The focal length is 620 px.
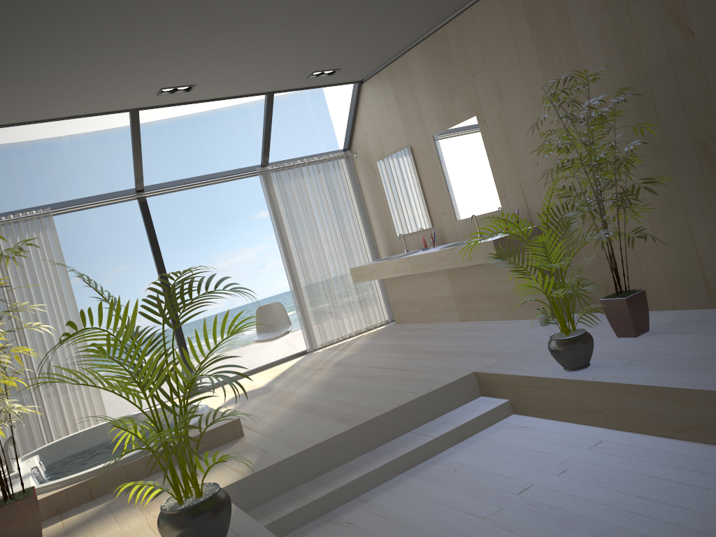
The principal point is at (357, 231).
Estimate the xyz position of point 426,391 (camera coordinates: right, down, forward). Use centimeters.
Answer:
(45, 104, 401)

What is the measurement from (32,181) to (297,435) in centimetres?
1372

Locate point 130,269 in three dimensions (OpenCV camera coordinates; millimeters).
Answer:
(-5809, 975, 15797)

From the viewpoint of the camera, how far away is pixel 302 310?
6.72 m

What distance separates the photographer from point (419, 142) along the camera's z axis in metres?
6.28

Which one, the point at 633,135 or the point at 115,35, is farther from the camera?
the point at 633,135

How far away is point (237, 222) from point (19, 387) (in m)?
11.6

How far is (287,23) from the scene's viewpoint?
15.1 ft

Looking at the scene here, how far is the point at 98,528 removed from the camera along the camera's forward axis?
3159mm

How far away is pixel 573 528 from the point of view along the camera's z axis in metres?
2.46

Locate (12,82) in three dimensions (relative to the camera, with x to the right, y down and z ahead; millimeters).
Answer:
(-2384, -1031, 4277)

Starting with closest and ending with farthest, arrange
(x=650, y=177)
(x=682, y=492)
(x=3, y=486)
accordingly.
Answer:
(x=682, y=492)
(x=3, y=486)
(x=650, y=177)

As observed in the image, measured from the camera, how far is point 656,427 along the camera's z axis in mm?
3047

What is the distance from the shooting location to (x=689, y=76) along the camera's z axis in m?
3.87

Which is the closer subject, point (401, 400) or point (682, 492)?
point (682, 492)

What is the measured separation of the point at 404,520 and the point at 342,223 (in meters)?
4.48

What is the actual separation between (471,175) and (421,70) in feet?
3.78

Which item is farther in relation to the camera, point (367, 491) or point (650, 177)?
point (650, 177)

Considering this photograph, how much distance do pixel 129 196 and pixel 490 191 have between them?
3.44 metres

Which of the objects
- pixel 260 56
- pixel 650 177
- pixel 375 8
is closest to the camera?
pixel 650 177

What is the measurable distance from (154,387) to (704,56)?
142 inches

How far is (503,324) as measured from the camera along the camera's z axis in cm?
545

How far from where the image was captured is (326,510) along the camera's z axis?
323cm
